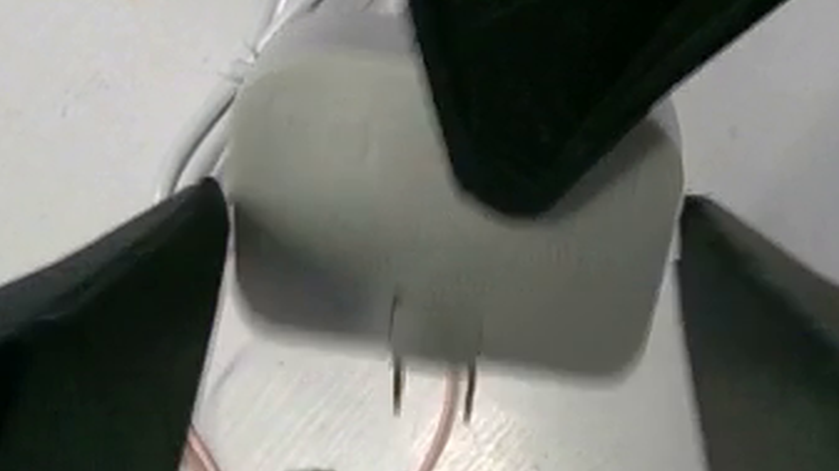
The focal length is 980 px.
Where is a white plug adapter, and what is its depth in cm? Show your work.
Position in the image: (362, 242)
Endpoints: (229, 151), (670, 246)
Apparent span = √((670 − 229)² + (246 − 151)²) = 451 px
Physical span ≈ 6.6 cm
Distance from the camera = focal length × physical span ÷ apparent span = 980 × 6.6 ÷ 451 = 14.3 cm
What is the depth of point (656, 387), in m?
0.349
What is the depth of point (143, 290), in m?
0.115
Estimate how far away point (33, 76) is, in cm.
45.6
